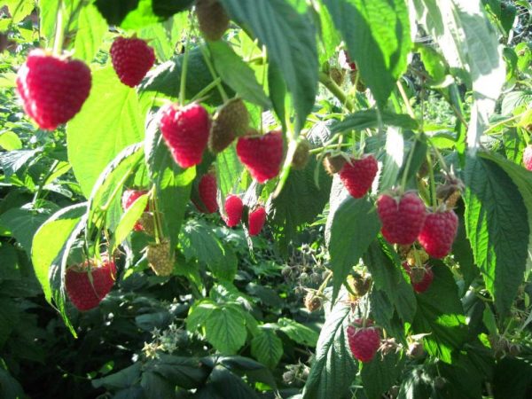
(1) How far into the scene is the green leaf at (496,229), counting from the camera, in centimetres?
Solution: 46.3
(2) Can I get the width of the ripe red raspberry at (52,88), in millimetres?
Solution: 22
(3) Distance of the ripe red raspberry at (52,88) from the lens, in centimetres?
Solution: 31.8
